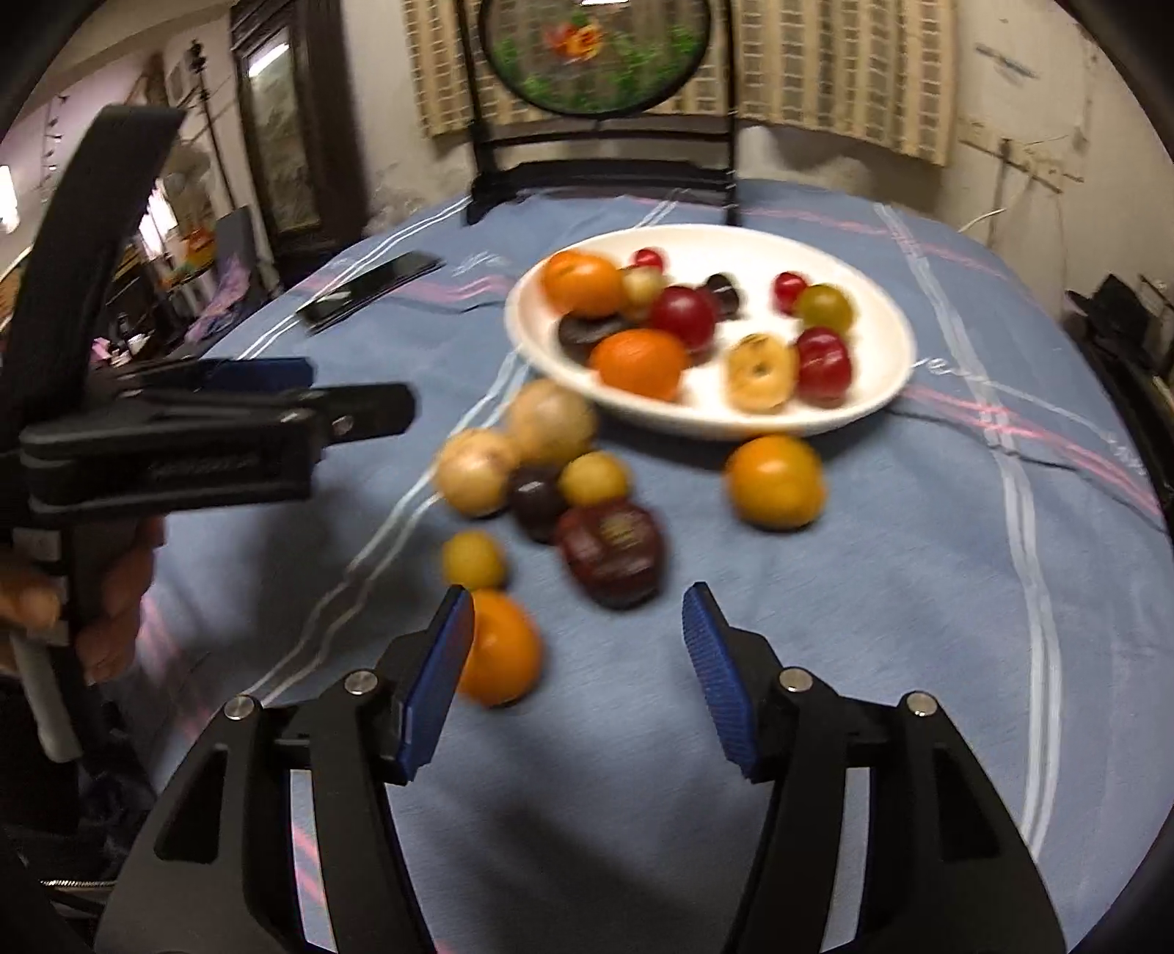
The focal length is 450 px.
Seen from the camera, is the motion right or left when the hand shifts sideways from where the red tomato near [825, 362] is to where the dark purple fruit near [536, 498] is?
Left

A speaker who always confuses left and right asks for 'the left one' of the dark purple fruit near [536, 498] and the red tomato near [825, 362] in this picture. Which do they actually want, the dark purple fruit near [536, 498] or the red tomato near [825, 362]?
The red tomato

Splitting the photo down the middle, which half would be wrong to throw away if the part of the plate near [882, 346] is needed, left or right?
Right

Say the plate near [882, 346] is blown leftward. Does it drift toward the edge or the middle of the image?
The middle

